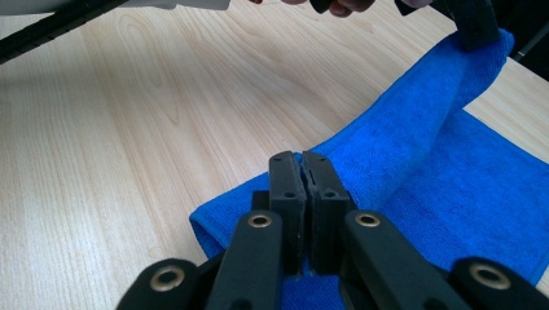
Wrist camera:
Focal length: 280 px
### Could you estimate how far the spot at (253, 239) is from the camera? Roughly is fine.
Somewhere near 6 centimetres.

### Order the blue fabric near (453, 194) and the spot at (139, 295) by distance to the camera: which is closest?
That's the spot at (139, 295).

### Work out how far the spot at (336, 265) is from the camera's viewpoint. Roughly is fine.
Around 8 centimetres.

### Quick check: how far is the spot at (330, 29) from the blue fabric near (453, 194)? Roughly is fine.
The distance is about 25 centimetres.

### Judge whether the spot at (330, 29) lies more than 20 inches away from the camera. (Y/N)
N

